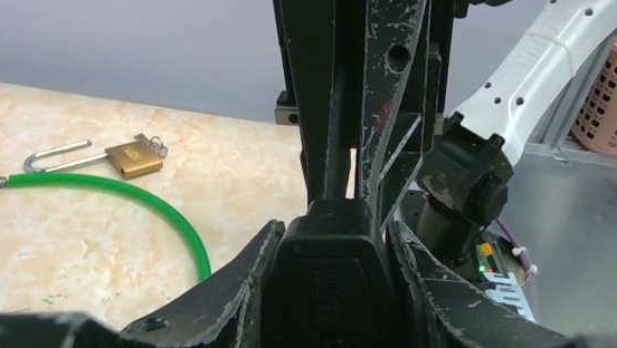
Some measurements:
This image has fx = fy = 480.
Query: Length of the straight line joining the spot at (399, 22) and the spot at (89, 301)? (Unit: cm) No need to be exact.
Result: About 37 centimeters
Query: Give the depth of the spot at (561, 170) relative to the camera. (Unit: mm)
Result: About 725 millimeters
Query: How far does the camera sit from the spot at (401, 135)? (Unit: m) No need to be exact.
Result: About 0.19 meters
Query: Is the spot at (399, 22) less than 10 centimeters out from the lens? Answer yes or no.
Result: No
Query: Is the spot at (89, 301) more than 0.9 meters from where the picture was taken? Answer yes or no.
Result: No
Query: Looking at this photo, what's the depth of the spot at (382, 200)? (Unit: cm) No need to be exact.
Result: About 19 centimeters
